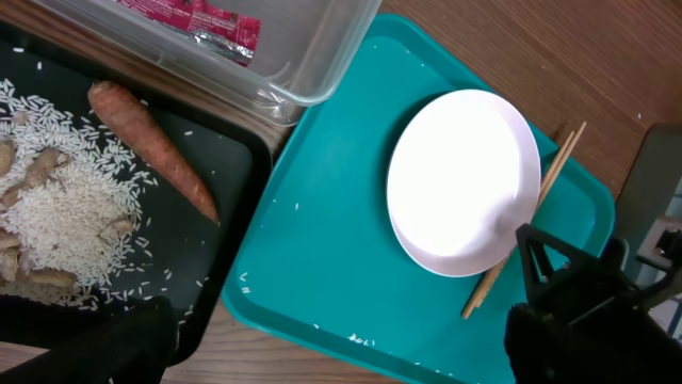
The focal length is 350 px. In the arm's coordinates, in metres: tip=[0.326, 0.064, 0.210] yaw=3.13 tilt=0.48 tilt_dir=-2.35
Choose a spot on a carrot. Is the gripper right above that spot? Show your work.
Carrot: pixel (122, 112)
Going straight down, the gripper lands at: (257, 205)
Offset right in the image ~ -0.091 m
Offset up in the image ~ 0.070 m
Image right, in the arm's axes = (cos(yaw), sin(yaw)) = (cos(3.13), sin(3.13)) = (-1.000, 0.012)
Image up, in the arm's axes = (-sin(yaw), cos(yaw)) = (-0.012, -1.000)
Move = offset right * image right + offset up * image up = -0.091 * (-1.000, 0.012) + 0.070 * (-0.012, -1.000) = (0.090, -0.071) m
Goal = tip + move = (0.326, 0.064) + (0.090, -0.071) = (0.416, -0.007) m
Distance to move = sqrt(0.090**2 + (-0.071)**2) = 0.115 m
Lined up (within 0.02 m)? 0.115 >= 0.02, so no
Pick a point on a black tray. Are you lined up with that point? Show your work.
Black tray: pixel (224, 148)
Going straight down, the gripper lands at: (257, 205)
Offset right in the image ~ -0.026 m
Offset up in the image ~ 0.046 m
Image right, in the arm's axes = (cos(yaw), sin(yaw)) = (cos(3.13), sin(3.13)) = (-1.000, 0.012)
Image up, in the arm's axes = (-sin(yaw), cos(yaw)) = (-0.012, -1.000)
Move = offset right * image right + offset up * image up = -0.026 * (-1.000, 0.012) + 0.046 * (-0.012, -1.000) = (0.025, -0.046) m
Goal = tip + move = (0.326, 0.064) + (0.025, -0.046) = (0.351, 0.018) m
Distance to move = sqrt(0.025**2 + (-0.046)**2) = 0.052 m
Lined up (within 0.02 m)? 0.052 >= 0.02, so no
